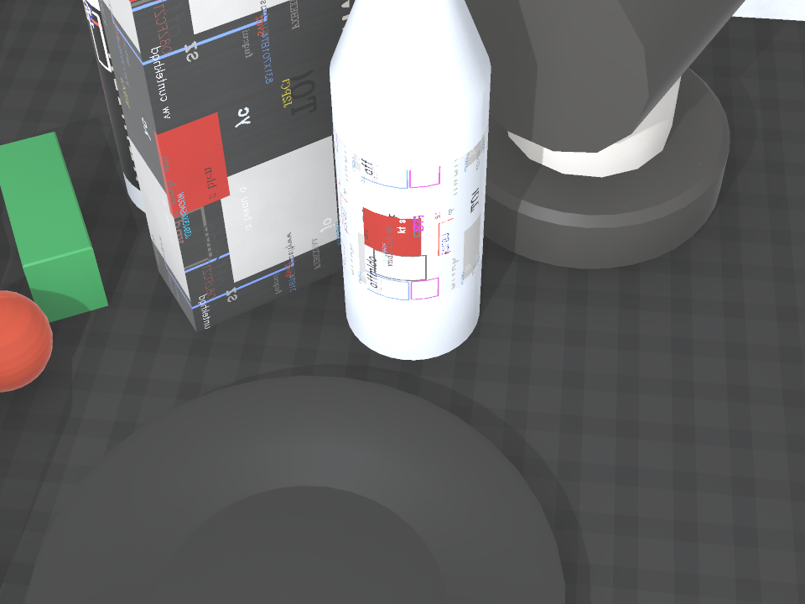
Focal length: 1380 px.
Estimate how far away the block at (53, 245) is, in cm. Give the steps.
Real size: about 8.6 cm
Opposite edges: (23, 139), (74, 314)
Size in the image = sqrt((74 - 23)^2 + (314 - 139)^2) = 182 px
Distance = focal length * real size / size in the image = 1380 * 8.6 / 182 = 65.2 cm
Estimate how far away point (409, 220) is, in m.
0.530
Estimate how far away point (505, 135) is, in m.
0.637
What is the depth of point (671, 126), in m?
0.636
